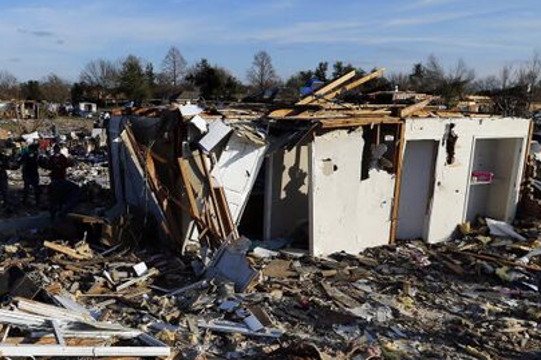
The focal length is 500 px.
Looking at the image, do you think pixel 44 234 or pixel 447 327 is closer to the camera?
pixel 447 327

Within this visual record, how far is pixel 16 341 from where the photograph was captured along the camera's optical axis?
4.65m

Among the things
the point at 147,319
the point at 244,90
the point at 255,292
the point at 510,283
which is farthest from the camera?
the point at 244,90

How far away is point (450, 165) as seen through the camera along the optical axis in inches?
460

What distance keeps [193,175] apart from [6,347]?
5.06m

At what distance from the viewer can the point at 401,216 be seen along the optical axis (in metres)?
11.6

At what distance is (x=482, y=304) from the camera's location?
8.43 m

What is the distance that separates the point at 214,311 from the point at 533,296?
5209 mm

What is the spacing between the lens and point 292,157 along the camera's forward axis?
10268mm

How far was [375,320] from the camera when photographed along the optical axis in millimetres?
7305

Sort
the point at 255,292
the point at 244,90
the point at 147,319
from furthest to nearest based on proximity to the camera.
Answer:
the point at 244,90 → the point at 255,292 → the point at 147,319

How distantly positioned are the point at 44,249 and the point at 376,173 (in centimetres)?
669

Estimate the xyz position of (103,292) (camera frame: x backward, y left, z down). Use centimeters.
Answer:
(-734, 256, 173)

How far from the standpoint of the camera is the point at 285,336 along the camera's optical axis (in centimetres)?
639

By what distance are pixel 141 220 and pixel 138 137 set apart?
5.93ft

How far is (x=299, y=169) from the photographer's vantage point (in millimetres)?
10467

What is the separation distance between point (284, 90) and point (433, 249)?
21.8ft

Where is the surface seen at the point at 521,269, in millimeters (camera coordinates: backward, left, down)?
(-9960, -4283, 1619)

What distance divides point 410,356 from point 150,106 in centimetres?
707

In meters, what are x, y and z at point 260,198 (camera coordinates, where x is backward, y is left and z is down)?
(-11.04, 0.28, 0.41)

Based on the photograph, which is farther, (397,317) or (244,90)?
(244,90)

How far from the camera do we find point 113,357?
190 inches
